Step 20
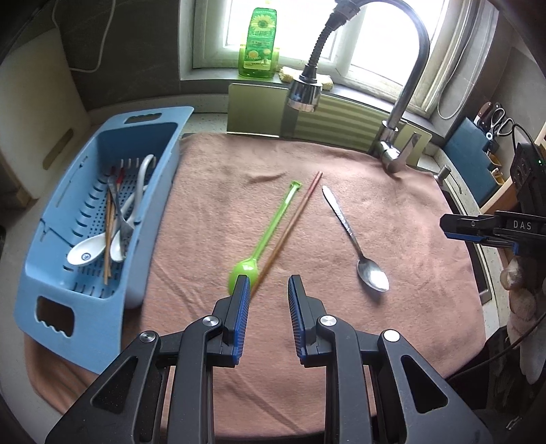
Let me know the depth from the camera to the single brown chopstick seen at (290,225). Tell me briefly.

Maybe 245 mm.

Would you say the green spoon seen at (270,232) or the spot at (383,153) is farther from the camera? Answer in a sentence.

The spot at (383,153) is the farther one.

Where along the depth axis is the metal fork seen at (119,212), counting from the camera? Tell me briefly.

About 232 mm from the camera.

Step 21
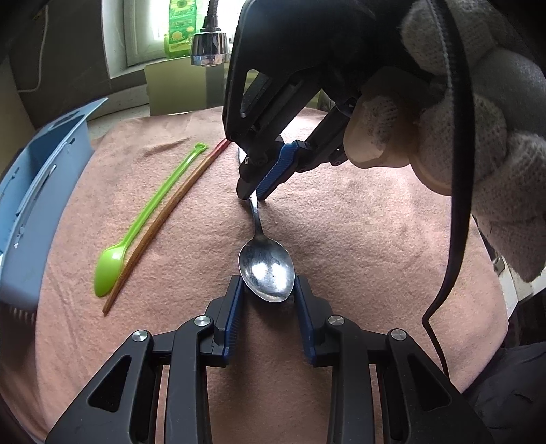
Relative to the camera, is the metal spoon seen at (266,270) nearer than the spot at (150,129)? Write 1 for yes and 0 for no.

1

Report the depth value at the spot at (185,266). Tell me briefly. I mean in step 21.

Roughly 131 mm.

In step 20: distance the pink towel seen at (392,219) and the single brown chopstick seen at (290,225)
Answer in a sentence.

It comes to 169 mm.

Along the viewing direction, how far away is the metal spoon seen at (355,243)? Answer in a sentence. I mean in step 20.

I'd estimate 245 mm.

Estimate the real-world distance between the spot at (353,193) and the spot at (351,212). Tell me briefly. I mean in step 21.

Best guess: 24 mm.

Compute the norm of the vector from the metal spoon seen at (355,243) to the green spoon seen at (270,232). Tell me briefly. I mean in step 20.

Looks like 107 mm.

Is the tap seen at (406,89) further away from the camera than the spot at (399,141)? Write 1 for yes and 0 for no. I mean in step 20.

0

